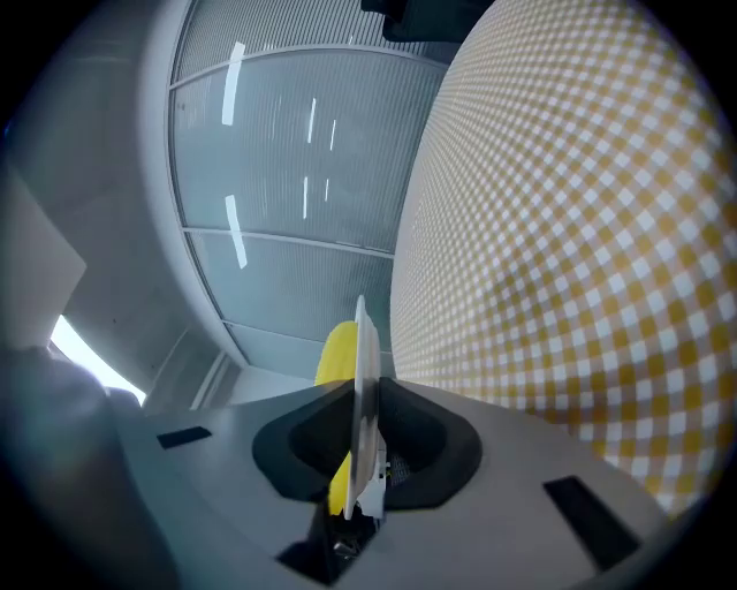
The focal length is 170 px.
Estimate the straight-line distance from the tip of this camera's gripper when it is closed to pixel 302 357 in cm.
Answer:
213.2

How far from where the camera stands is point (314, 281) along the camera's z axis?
1.22 metres

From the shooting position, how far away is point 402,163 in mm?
722

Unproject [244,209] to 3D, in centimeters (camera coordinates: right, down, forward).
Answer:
(-77.8, -52.5, 88.0)

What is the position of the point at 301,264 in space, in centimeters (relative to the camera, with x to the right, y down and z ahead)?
(-47.0, -19.9, 113.0)

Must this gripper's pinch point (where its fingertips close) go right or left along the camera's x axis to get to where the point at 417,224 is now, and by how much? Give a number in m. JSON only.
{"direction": "right", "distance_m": 0.155}

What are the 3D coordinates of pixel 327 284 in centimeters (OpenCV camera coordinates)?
(-30.6, -6.9, 122.6)

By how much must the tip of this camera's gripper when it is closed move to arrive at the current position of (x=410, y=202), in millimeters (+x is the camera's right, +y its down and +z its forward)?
(164, -410, 518)

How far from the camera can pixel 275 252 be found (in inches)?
42.41

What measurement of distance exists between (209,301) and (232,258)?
72.1 cm

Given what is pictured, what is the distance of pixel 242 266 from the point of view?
115.4 centimetres

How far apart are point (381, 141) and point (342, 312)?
1.18 meters

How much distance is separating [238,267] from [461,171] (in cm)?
149.3

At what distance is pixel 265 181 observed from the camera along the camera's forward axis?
30.84 inches

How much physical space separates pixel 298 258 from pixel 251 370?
7.765 ft

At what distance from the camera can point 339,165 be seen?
74.3 cm

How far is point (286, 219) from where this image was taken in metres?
0.93

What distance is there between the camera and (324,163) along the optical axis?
2.413 ft

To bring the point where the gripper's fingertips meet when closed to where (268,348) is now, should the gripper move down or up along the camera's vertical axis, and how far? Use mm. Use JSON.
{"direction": "down", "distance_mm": 610}

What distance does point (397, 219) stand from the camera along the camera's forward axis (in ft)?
2.99

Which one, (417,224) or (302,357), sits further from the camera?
(302,357)

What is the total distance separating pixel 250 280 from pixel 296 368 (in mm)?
1442

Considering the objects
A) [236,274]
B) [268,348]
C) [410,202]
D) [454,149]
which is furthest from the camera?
[268,348]

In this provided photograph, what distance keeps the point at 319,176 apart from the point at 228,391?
314.7cm

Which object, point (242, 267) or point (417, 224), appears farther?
point (242, 267)

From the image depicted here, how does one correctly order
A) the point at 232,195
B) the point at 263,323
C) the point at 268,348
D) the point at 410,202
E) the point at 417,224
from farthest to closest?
the point at 268,348 > the point at 263,323 > the point at 232,195 > the point at 410,202 > the point at 417,224

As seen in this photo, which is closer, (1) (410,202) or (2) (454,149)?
(2) (454,149)
